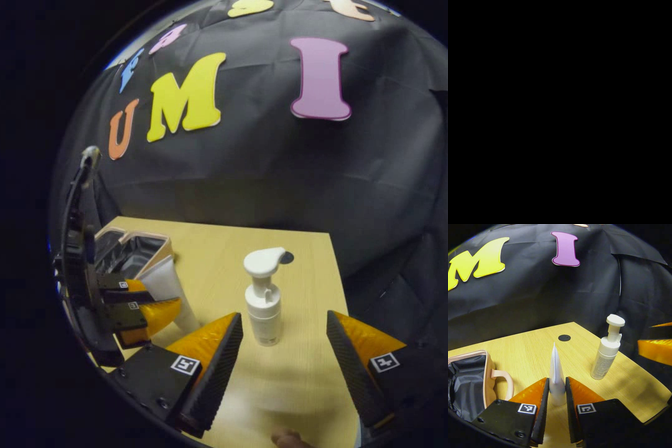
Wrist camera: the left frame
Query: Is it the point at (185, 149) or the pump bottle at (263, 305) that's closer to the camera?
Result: The pump bottle at (263, 305) is closer.
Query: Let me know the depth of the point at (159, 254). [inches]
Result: Roughly 20.3 inches from the viewpoint.
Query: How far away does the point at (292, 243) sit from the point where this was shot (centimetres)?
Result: Somewhere near 58.3 centimetres.
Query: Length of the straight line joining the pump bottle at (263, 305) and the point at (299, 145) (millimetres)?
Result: Straight line: 515 millimetres.
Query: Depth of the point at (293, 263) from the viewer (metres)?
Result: I'd say 0.506 metres.
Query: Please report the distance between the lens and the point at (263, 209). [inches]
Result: 26.7 inches from the camera.
